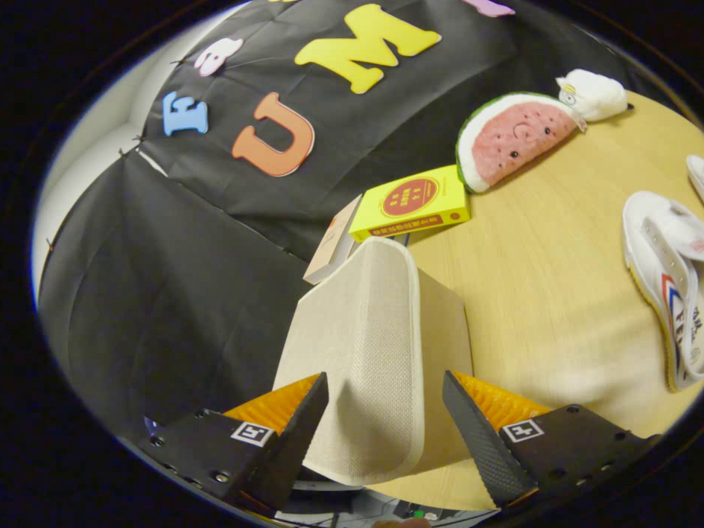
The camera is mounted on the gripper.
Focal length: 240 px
depth of the wooden table at (548,293)
A) 13.9 cm
B) 28.5 cm
C) 19.9 cm
Answer:
C) 19.9 cm
Tell me the distance from the viewpoint to the yellow book at (413,205).
A) 23.3 cm
B) 45.5 cm
Answer:
B) 45.5 cm
Measure the straight-line distance from the watermelon plush at (514,137) to the yellow book at (413,205).
A) 49.3 cm
B) 95.2 cm
C) 25.6 cm
Answer:
C) 25.6 cm
Using depth, how far is the wooden table at (548,293) from point (481,172)?
A) 98.2 cm
B) 52.8 cm
C) 28.4 cm
Answer:
C) 28.4 cm
I'd like to know the distance between point (387,231) and the pale box at (332,249).
A) 31.1 cm
B) 3.7 cm
C) 15.3 cm
D) 7.5 cm
Answer:
C) 15.3 cm
Tell me the distance between point (253,234) and point (227,143).
A) 140.6 cm
B) 82.2 cm
C) 28.1 cm
D) 48.1 cm
Answer:
D) 48.1 cm
If you measured from the camera, would the pale box at (332,249) or the watermelon plush at (514,137) be closer?
A) the pale box
B) the watermelon plush
Answer:
B) the watermelon plush
